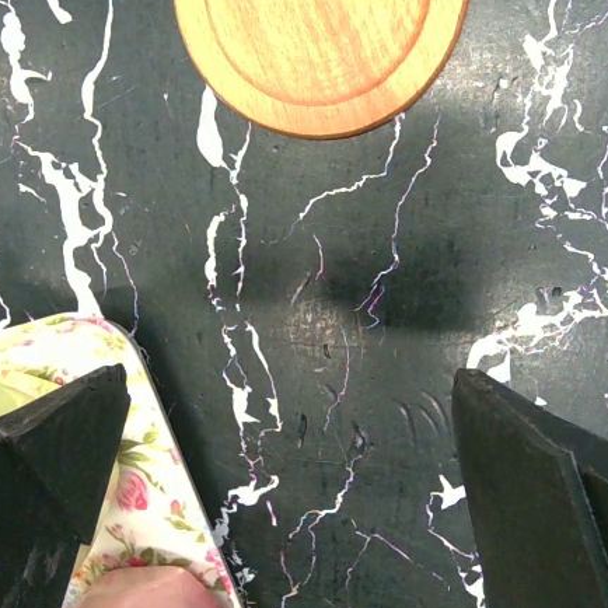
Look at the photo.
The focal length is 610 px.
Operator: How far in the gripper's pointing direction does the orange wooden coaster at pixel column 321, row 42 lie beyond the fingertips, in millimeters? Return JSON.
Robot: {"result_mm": 100}
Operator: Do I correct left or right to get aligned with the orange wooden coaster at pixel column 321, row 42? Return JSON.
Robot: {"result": "right"}
